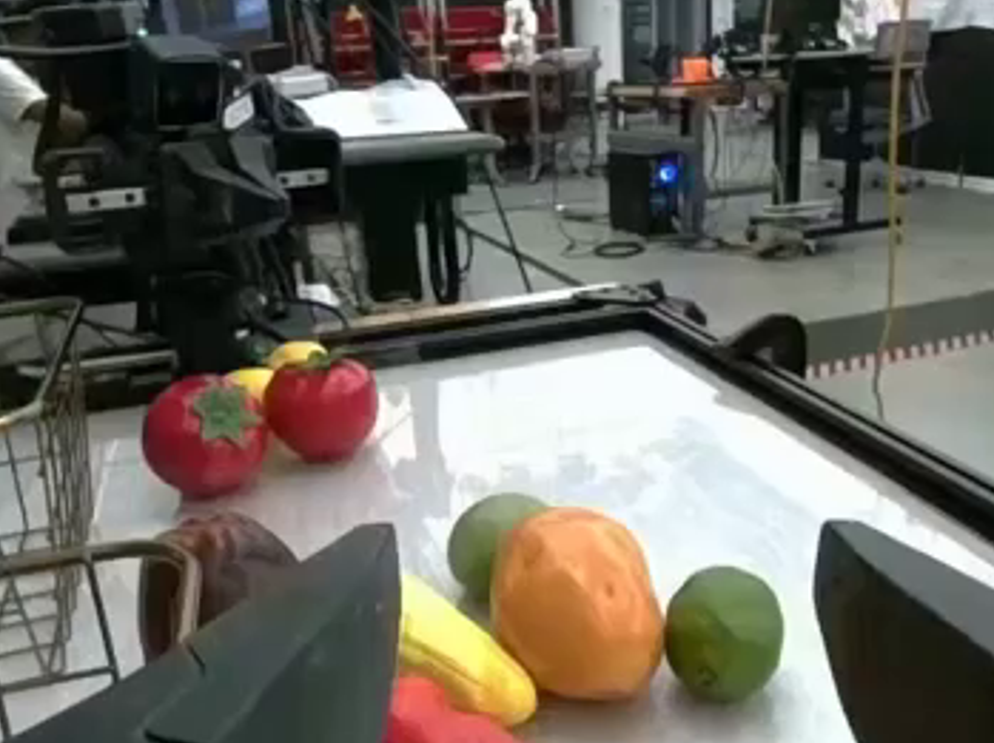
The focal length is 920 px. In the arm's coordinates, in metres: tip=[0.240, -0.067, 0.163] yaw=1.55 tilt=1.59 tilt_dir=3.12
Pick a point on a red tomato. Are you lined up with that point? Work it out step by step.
Red tomato: at (206, 428)
Spot straight below the gripper: below the picture
Gap right in the picture ≈ -0.194 m
Gap up in the picture ≈ 0.384 m
Picture right, in the arm's axes = (cos(yaw), sin(yaw)) = (cos(1.55), sin(1.55)) = (0.021, 1.000)
Picture up, in the arm's axes = (-sin(yaw), cos(yaw)) = (-1.000, 0.021)
Move = gap right × picture right + gap up × picture up = -0.194 × (0.021, 1.000) + 0.384 × (-1.000, 0.021) = (-0.388, -0.186) m
New position = tip + move = (0.240, -0.067) + (-0.388, -0.186) = (-0.148, -0.253) m
Length of the move = √((-0.388)² + (-0.186)²) = 0.430 m
Lined up (within 0.02 m)? 0.430 ≥ 0.02, so no
